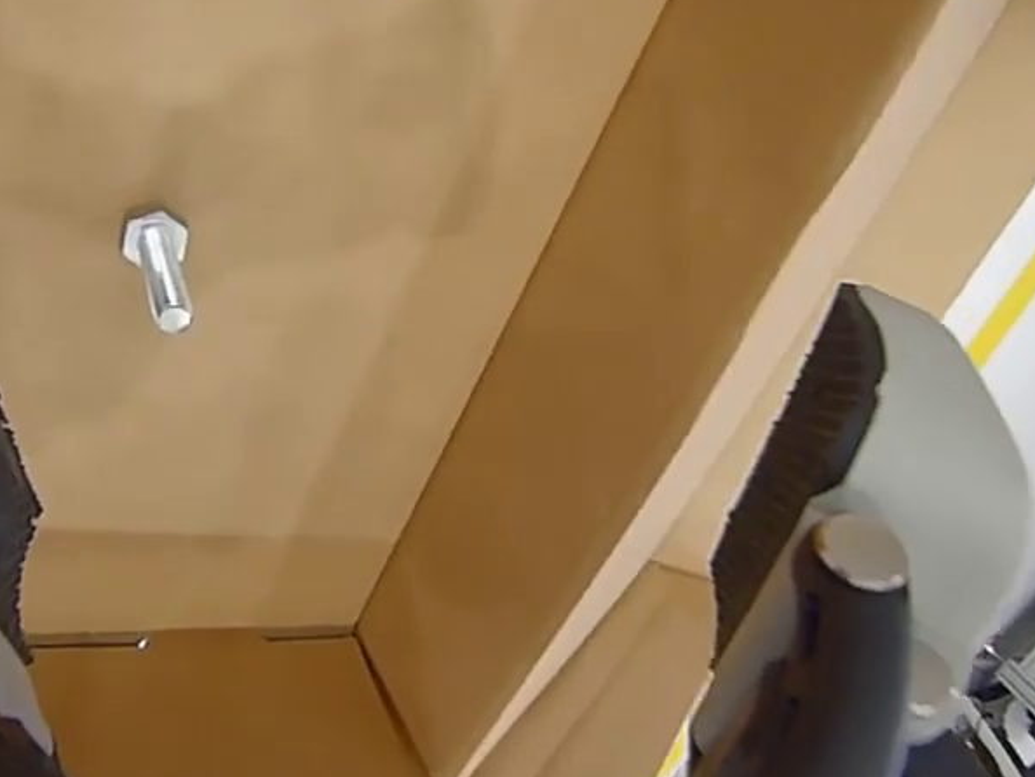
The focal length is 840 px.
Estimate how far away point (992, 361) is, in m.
1.676
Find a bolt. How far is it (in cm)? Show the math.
Location: (157, 269)
Opposite edges: (153, 210), (159, 330)
Size in the image = √((159 - 153)² + (330 - 210)²) = 120 px
Real size ≈ 2.7 cm
Depth = focal length · real size / size in the image = 840 · 2.7 / 120 = 18.9 cm
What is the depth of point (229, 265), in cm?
20.2
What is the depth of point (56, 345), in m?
0.196
